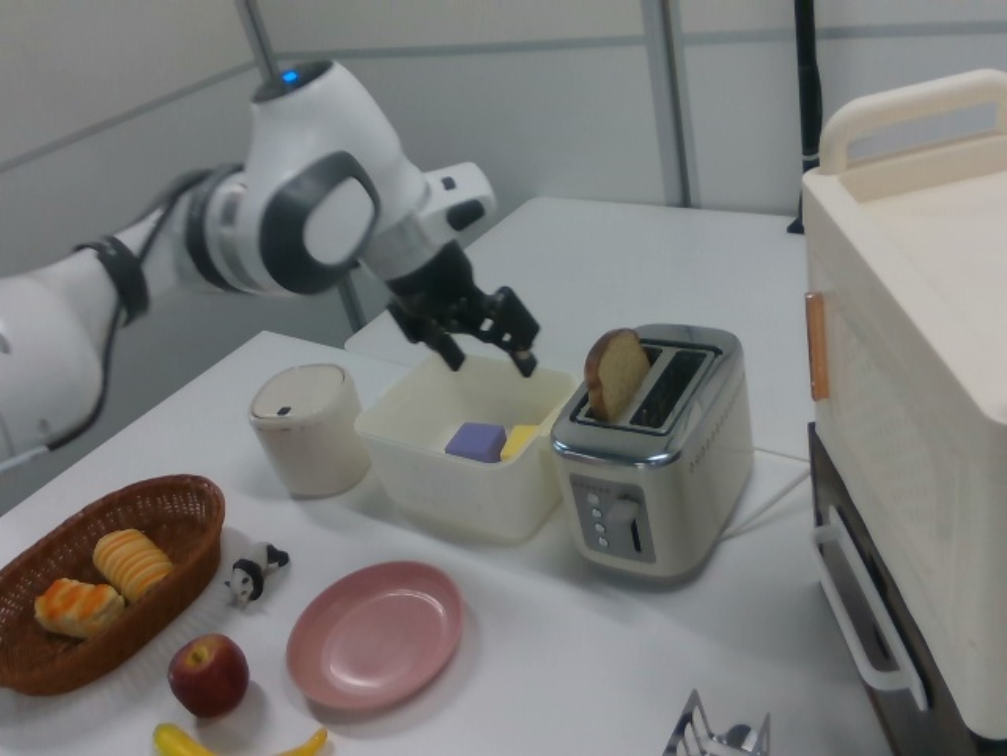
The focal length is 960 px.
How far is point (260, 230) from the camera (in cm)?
68.2
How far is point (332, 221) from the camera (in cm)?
70.0
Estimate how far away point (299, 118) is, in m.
0.70
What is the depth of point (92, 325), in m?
0.59
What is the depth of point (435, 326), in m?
0.90
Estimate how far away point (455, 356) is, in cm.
96.8
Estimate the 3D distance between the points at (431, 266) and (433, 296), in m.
0.03
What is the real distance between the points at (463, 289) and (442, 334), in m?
0.11
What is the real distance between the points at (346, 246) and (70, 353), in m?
0.22
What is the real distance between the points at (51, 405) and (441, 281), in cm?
36.1
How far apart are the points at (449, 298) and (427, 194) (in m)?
0.10
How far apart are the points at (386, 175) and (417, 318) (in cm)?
22.5
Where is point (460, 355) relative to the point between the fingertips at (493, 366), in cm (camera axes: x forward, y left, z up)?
2.5, 3.4, 1.2
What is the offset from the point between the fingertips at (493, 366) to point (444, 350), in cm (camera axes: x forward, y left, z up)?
0.5, 4.9, 1.6
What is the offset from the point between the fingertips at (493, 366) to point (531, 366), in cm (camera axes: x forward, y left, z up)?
-4.6, -3.6, -0.1
